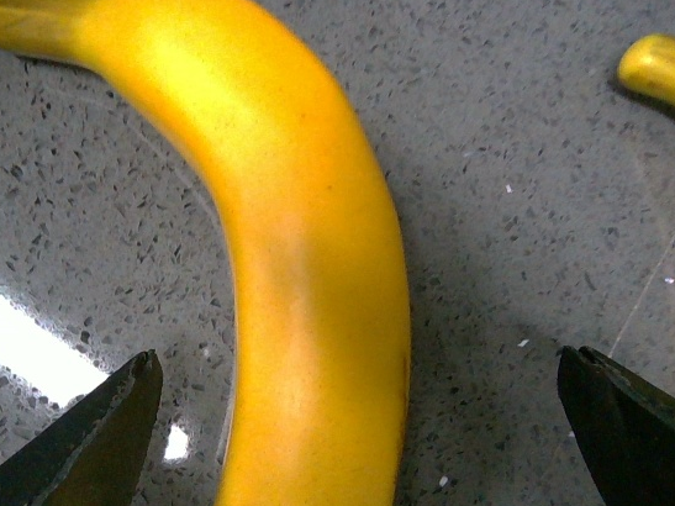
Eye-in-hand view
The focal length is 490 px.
- Alignment to the banana located at 232,88, two components please: lateral and vertical.
A: 1 inch to the right, 2 inches up
B: 1 inch to the right, 2 inches down
C: 1 inch to the left, 2 inches down
D: 1 inch to the left, 2 inches up
- D
- From this vantage point, how far off is the banana located at 232,88?
A: 4 inches
B: 8 inches
C: 16 inches
- A
